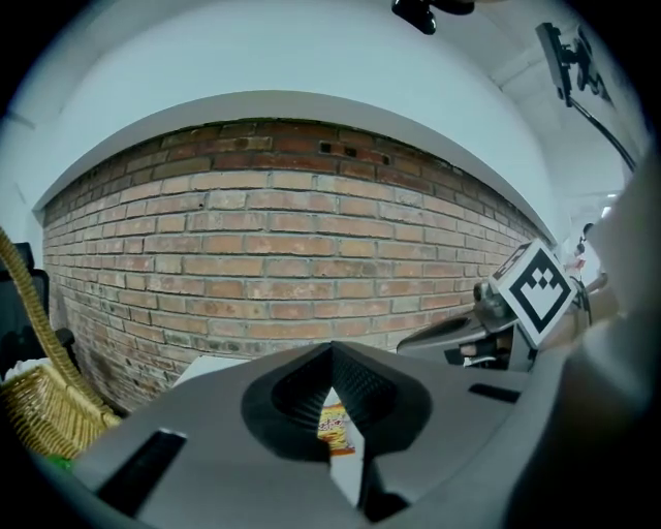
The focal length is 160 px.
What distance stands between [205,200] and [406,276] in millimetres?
636

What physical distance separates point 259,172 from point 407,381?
48.8 centimetres

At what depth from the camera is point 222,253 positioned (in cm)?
36.3

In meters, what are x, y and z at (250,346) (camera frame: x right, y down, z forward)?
(-0.227, 0.233, 0.393)

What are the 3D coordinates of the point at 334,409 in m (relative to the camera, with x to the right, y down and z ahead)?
(0.008, 0.237, 0.203)

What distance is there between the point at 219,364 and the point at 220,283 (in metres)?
0.234

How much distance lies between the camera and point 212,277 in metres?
0.364

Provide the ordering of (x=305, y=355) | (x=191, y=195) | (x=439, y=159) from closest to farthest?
(x=305, y=355) → (x=191, y=195) → (x=439, y=159)

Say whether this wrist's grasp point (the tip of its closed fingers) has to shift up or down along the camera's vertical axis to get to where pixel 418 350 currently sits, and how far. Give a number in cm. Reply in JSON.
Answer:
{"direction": "down", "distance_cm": 3.8}

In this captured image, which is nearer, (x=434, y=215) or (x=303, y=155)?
(x=303, y=155)

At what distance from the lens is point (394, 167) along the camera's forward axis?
0.437 metres

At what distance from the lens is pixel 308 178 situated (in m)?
0.392

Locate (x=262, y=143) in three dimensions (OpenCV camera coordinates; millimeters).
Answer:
(-189, -350, 357)

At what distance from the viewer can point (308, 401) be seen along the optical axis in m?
0.074

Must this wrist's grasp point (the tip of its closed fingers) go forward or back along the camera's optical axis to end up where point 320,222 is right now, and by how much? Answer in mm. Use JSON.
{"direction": "forward", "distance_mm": 297}

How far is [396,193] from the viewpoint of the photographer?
44.4cm

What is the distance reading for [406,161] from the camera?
44.4 centimetres

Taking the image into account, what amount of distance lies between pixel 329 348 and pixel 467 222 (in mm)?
757

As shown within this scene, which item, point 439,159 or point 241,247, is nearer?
point 241,247

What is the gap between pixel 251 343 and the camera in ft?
1.289

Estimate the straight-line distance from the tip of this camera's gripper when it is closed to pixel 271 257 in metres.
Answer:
0.332

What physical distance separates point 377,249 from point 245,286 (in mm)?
382

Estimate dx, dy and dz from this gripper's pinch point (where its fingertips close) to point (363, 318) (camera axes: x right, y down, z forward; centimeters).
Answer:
(9.3, 10.6, 34.1)

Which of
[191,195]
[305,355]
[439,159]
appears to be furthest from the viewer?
[439,159]

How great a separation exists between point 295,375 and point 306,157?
18.95 inches

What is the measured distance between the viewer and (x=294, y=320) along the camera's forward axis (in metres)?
0.412
